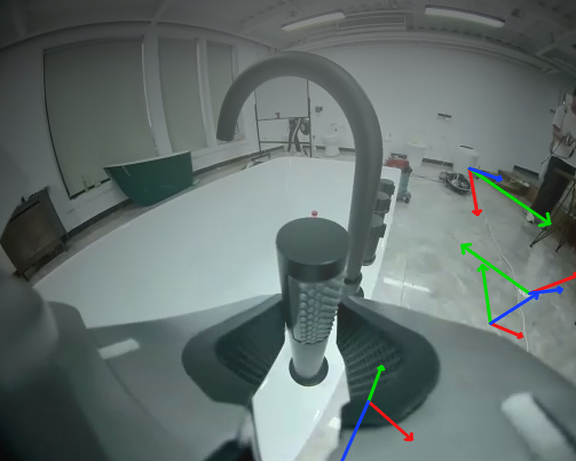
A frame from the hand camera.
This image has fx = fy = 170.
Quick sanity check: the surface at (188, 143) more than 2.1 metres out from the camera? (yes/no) Yes.
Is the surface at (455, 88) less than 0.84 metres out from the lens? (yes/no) No.
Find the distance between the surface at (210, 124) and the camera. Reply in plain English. Approximately 3.07 metres.
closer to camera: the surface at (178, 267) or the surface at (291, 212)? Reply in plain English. The surface at (178, 267), by the look of it.
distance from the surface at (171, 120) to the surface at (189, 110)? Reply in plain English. The distance is about 0.42 metres.
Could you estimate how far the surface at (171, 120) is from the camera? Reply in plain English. Estimated at 2.54 metres.
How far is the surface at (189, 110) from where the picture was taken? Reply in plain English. It's roughly 2.71 metres from the lens.
